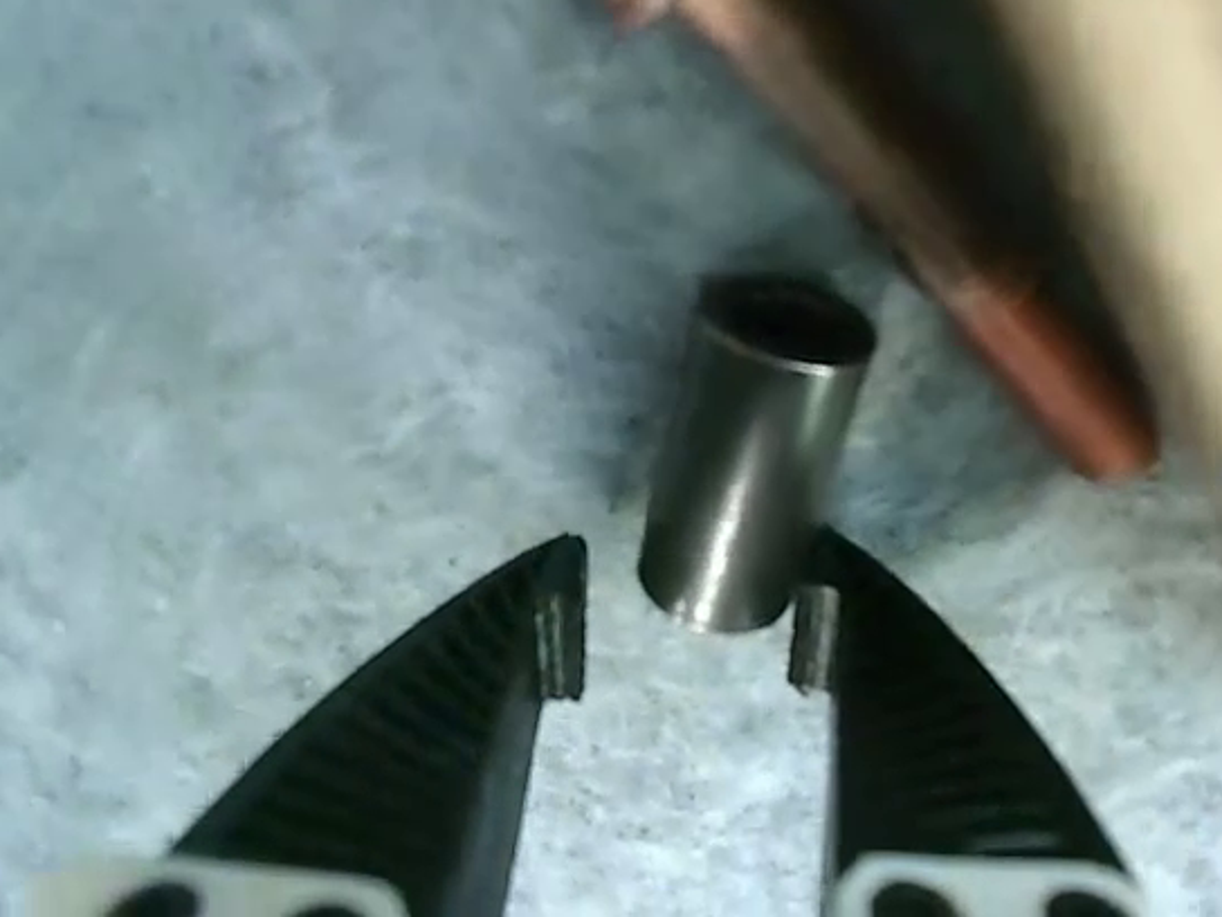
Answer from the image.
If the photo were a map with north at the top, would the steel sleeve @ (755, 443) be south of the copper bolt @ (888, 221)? Yes
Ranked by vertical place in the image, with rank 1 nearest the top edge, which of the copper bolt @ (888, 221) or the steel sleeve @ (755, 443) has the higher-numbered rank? The steel sleeve
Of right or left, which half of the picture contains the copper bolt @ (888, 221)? Right
